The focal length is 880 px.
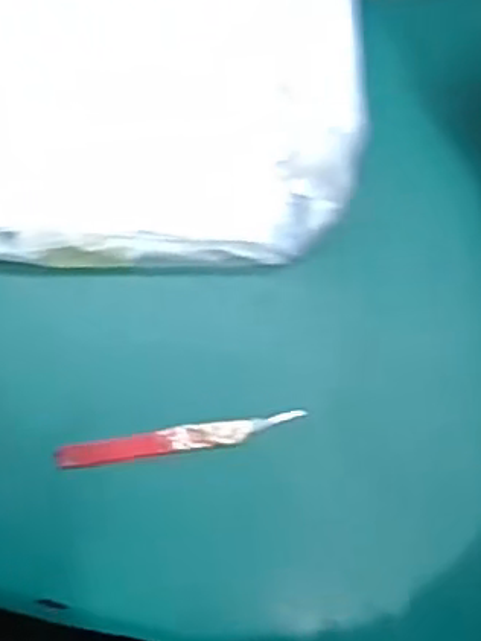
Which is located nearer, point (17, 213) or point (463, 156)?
point (17, 213)

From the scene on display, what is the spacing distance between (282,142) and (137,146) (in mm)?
86

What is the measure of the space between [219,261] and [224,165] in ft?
0.196

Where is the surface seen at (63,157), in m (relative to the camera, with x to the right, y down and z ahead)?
(-0.104, -0.093, 0.521)

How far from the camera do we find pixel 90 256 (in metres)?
0.511

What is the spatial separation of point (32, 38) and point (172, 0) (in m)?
0.089

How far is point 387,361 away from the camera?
0.556 m

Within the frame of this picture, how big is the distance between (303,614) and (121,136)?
30.7cm

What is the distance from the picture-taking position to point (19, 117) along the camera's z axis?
1.689 feet

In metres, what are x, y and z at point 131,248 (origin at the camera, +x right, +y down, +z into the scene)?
(-0.063, -0.040, 0.512)

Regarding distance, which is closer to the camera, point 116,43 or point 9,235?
point 9,235

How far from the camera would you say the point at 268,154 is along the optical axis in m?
0.539

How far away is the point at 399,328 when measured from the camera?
0.556m

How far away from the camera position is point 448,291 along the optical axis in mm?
555

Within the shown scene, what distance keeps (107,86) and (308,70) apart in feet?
0.391

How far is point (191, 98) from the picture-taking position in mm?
547

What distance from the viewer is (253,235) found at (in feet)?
1.755

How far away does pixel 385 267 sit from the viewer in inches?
22.06

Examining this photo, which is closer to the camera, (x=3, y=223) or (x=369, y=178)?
(x=3, y=223)

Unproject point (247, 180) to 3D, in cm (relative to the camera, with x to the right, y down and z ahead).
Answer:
(0.3, -8.2, 54.0)

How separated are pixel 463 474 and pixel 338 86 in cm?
24.2
